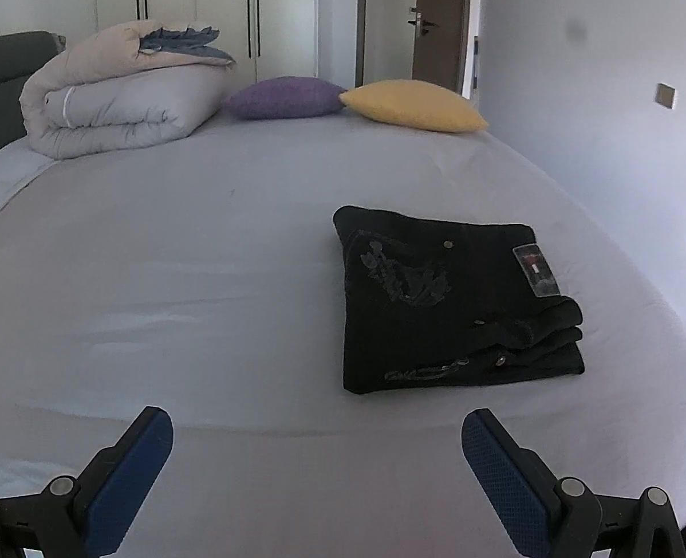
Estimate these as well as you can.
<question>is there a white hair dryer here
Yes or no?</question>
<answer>No</answer>
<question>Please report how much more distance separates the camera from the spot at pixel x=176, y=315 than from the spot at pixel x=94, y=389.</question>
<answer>Estimated 93 mm.</answer>
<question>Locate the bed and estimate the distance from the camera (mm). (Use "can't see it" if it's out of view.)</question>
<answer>x=213, y=341, 336 mm</answer>
